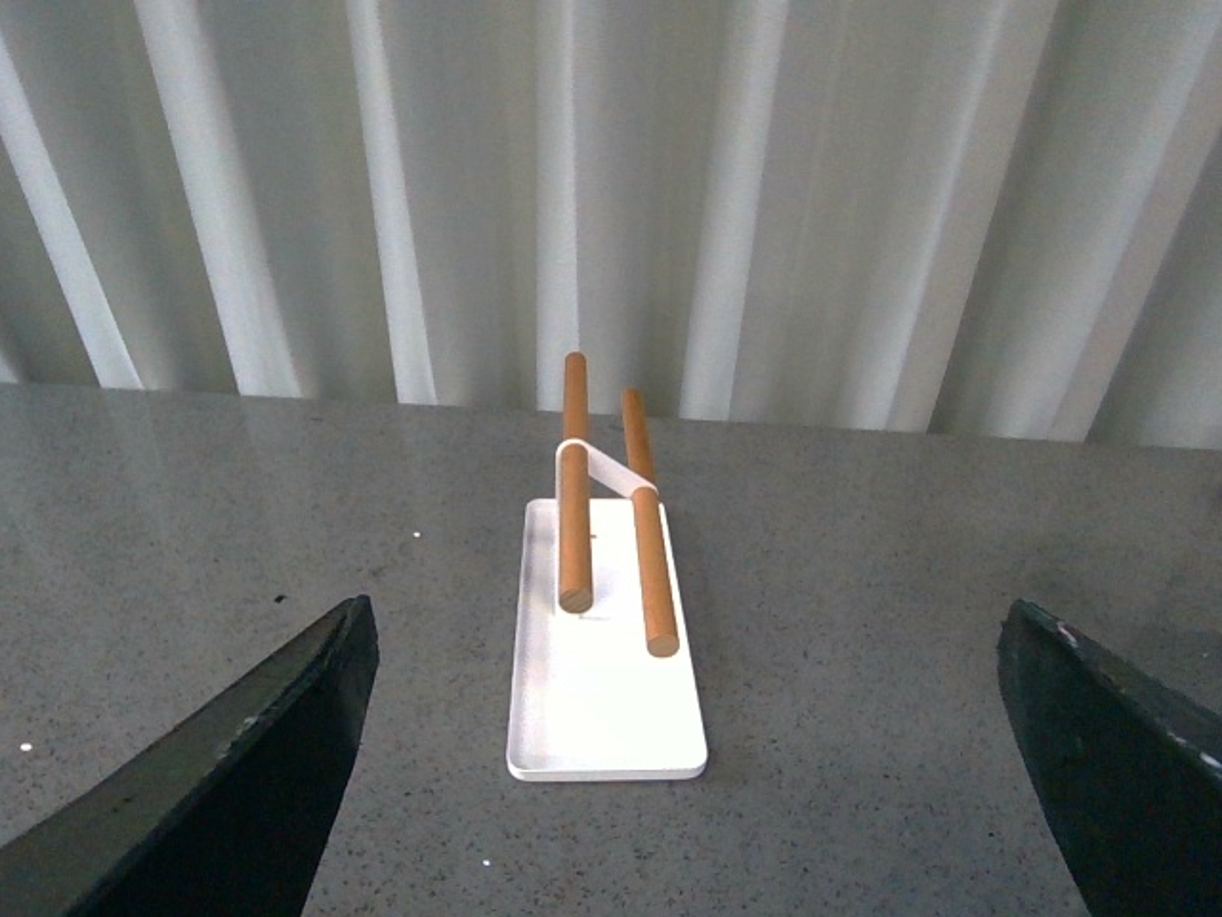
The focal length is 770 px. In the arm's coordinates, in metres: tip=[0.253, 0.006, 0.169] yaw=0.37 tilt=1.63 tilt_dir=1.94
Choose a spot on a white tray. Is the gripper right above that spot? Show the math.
White tray: at (600, 711)
Spot straight below the gripper: below the image
Error right in the image ≈ -0.005 m
Error up in the image ≈ 0.243 m
Image right, in the arm's axes = (cos(yaw), sin(yaw)) = (cos(0.37), sin(0.37)) = (0.932, 0.362)
Image up, in the arm's axes = (-sin(yaw), cos(yaw)) = (-0.362, 0.932)
Move = error right × image right + error up × image up = -0.005 × (0.932, 0.362) + 0.243 × (-0.362, 0.932) = (-0.093, 0.225) m
Goal = tip + move = (0.253, 0.006) + (-0.093, 0.225) = (0.160, 0.231) m
Length of the move = √((-0.093)² + 0.225²) = 0.243 m
Lined up (within 0.02 m)? 0.243 ≥ 0.02, so no
